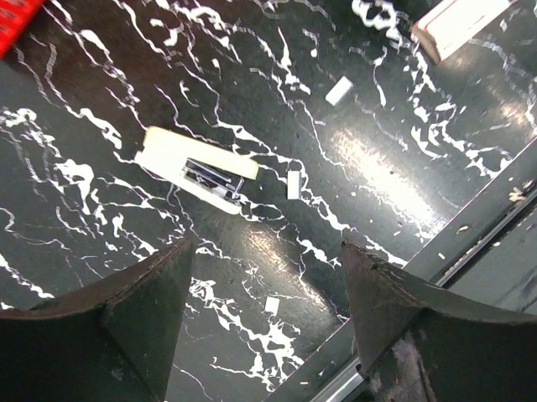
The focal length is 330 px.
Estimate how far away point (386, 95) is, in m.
0.293
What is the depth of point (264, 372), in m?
0.323
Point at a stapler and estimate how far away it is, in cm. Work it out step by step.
Location: (207, 171)
Edges: (144, 140), (241, 186)
Size in pixels = √((241 - 144)² + (186 - 140)²) = 107 px
Real size ≈ 9.3 cm
Depth = focal length · real size / size in pixels = 330 · 9.3 / 107 = 28.7 cm
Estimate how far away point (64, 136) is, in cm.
32.0
